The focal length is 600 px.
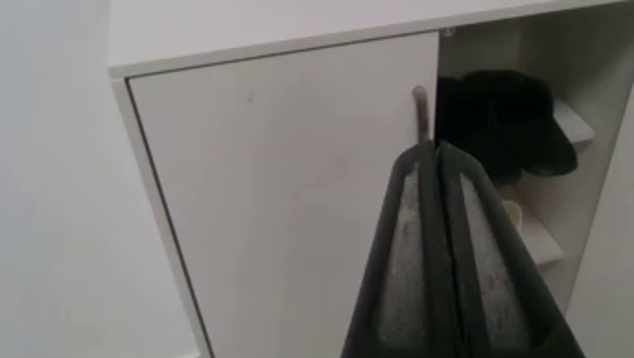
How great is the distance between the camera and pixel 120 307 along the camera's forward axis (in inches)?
35.18

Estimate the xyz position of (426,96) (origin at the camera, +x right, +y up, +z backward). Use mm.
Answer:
(88, 65, -474)

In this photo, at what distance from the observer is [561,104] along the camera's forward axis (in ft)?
2.27

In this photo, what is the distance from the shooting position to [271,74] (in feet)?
1.42

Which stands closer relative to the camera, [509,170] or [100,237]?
[509,170]

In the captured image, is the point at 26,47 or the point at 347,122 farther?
the point at 26,47

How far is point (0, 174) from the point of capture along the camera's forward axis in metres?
0.73

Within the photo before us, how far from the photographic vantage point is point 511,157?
0.60 metres

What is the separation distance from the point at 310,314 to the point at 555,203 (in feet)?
1.23

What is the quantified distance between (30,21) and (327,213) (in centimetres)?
36.5

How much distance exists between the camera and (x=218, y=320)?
561mm

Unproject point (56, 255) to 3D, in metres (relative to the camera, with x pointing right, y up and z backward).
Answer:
(-0.330, -0.098, -0.812)

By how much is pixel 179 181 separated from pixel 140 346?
0.57 metres

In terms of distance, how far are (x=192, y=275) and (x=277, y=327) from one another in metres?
0.12

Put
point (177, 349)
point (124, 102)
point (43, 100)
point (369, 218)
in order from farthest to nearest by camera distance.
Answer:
point (177, 349)
point (43, 100)
point (369, 218)
point (124, 102)

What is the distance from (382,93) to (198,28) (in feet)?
0.47

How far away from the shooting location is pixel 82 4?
25.07 inches

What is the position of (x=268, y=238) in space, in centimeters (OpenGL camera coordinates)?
(-4.0, -5.1, -52.2)

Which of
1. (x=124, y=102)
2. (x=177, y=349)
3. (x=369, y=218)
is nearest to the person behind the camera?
(x=124, y=102)

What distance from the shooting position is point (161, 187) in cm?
46.2

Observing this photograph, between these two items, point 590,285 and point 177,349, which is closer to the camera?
point 590,285

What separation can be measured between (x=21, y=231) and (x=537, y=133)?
2.049 ft

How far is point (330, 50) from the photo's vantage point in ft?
1.42
